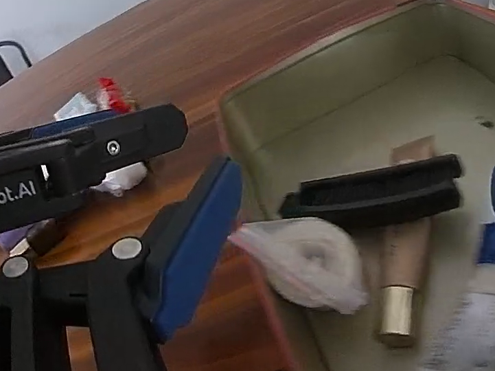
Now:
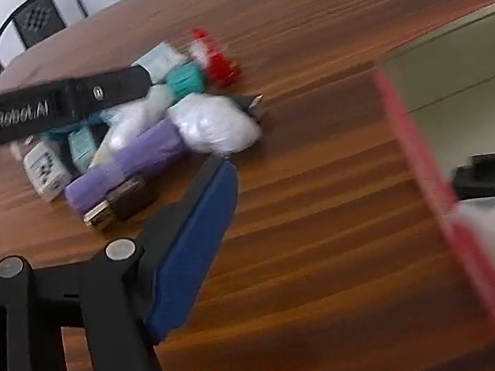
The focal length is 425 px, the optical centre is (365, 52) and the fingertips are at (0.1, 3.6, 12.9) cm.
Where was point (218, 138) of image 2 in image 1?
[111, 179]
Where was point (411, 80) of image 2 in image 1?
[259, 114]
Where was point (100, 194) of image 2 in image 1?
[21, 236]
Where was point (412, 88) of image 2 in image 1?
[261, 121]
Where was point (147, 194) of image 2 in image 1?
[57, 232]
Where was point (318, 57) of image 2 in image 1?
[204, 96]
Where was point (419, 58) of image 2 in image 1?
[264, 94]
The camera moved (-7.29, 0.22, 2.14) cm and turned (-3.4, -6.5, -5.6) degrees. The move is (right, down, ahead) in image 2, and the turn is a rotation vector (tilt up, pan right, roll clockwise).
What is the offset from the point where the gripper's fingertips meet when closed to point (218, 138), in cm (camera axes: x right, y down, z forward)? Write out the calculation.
In image 1: (111, 179)
Lens distortion: too large to triangulate
Depth ~ 28.5 cm
Right of the camera ~ -10.5 cm
Down from the camera ~ 6.1 cm
Offset = (right, down, depth) - fingertips = (-10.5, 6.1, 28.5) - (0.1, 3.6, 12.9) = (-10.6, 2.5, 15.6) cm
If I closed now, would that point be between the fingertips? no
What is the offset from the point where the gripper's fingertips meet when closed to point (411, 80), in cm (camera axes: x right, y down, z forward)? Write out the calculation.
In image 1: (259, 114)
Lens distortion: small
With the camera's turn undone = (259, 114) rotated by (3.4, 6.5, 5.6) degrees = (305, 79)
Shift in x = 305 - 411 = -106 px
Pixels from centre = 305 - 365 = -60 px
Depth = (focal length * move right - pixels from centre * move ahead) / shift = (425 * (-7.29) - (-60) * 2.14) / (-106) = (-3098.25 - (-128.4)) / (-106) = -2969.85 / (-106) = 28.0 cm
Right of the camera = (x - centre x) * depth / focal length = (411 - 365) * 28.0 / 425 = 3.0 cm
Down from the camera = (y - centre y) * depth / focal length = (80 - 52) * 28.0 / 425 = 1.8 cm
Offset = (right, down, depth) - fingertips = (3.0, 1.8, 28.0) - (0.1, 3.6, 12.9) = (2.9, -1.8, 15.1) cm
If I closed now, would that point be between the fingertips? no
